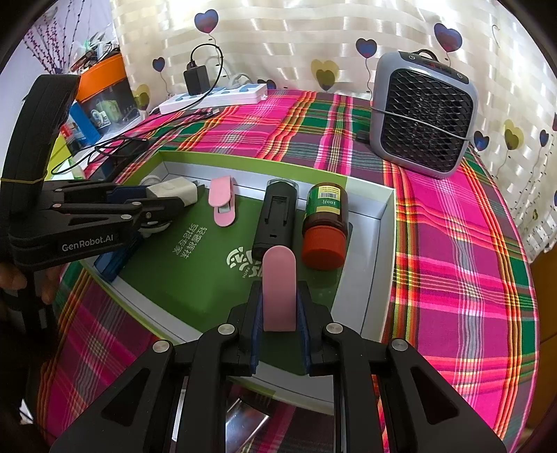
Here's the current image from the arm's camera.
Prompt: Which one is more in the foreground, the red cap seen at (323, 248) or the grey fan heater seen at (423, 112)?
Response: red cap

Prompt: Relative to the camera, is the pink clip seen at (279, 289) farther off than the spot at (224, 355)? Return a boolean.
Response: true

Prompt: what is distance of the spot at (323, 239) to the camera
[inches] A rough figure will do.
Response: 5

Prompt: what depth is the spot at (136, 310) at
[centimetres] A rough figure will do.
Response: 13

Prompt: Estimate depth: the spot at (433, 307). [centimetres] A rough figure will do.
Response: 12

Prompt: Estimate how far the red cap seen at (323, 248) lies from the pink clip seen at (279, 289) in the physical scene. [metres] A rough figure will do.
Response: 0.03

